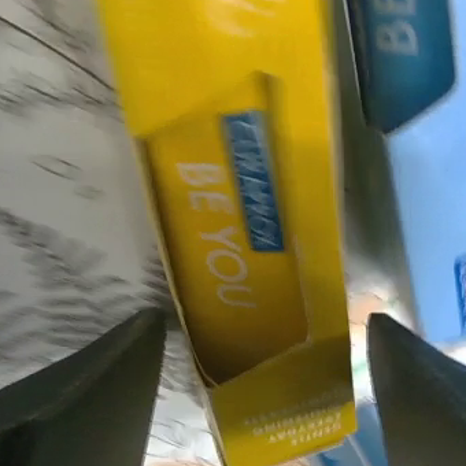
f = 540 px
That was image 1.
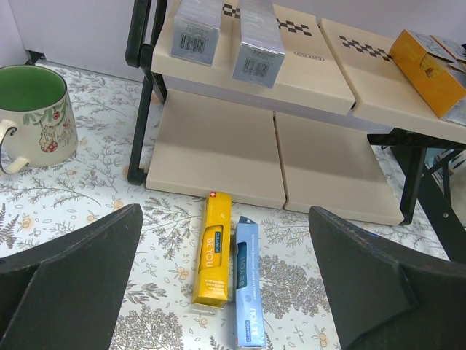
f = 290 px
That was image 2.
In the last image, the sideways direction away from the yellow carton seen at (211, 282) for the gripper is right.
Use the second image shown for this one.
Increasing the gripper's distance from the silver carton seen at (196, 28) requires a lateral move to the right.
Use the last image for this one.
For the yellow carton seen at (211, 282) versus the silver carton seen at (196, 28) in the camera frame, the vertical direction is down.
